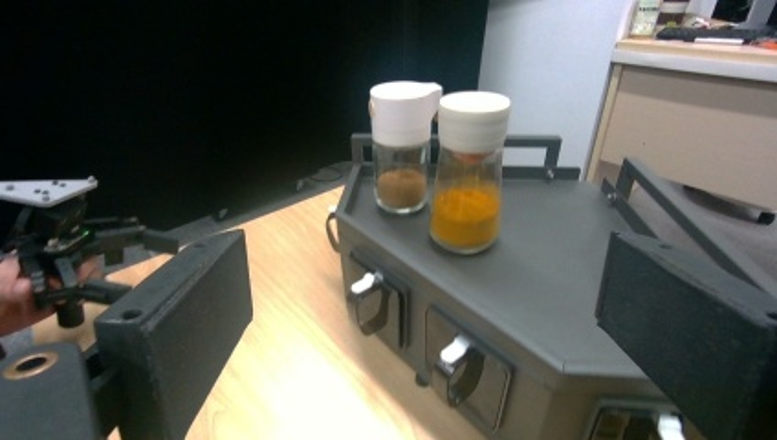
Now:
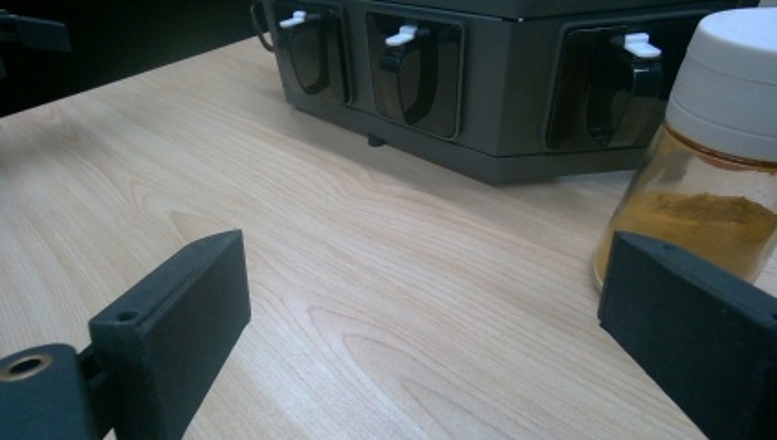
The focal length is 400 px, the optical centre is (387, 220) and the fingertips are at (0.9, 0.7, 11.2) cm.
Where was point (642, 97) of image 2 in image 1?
out of view
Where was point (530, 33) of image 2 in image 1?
[567, 402]
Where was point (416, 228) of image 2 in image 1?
out of view
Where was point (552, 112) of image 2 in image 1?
out of view
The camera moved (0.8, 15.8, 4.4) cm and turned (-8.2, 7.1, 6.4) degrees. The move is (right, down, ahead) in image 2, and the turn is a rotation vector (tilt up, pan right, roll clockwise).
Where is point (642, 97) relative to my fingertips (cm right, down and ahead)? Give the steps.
Same point in image 1: out of view, so can't triangulate
Depth by eye ≈ 20.2 cm
Right of the camera ≈ 13.0 cm
Down from the camera ≈ -6.3 cm
From the fingertips = (right, down, depth) - fingertips = (13.0, -6.3, 20.2) - (0.9, 0.7, 11.2) = (12.1, -7.0, 9.0) cm
Between the fingers? no
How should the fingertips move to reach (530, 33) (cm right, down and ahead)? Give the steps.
Same point in image 1: (567, 402)
Lens distortion: small
Corrected for the turn = (567, 402) rotated by (8.2, -7.1, -6.4) degrees = (517, 314)
Parallax in y = 314 - 33 = 281 px
Pixels from centre = 314 - 220 = 94 px
Depth = (focal length * move down - pixels from centre * move ahead) / parallax = (400 * 15.8 - 94 * 4.4) / 281 = (6320 - 413.6) / 281 = 5906.4 / 281 = 21.0 cm
Right of the camera = (x - centre x) * depth / focal length = (530 - 387) * 21.0 / 400 = 7.5 cm
Down from the camera = (y - centre y) * depth / focal length = (33 - 220) * 21.0 / 400 = -9.8 cm
From the fingertips = (right, down, depth) - fingertips = (7.5, -9.8, 21.0) - (0.9, 0.7, 11.2) = (6.6, -10.5, 9.8) cm
Between the fingers? no
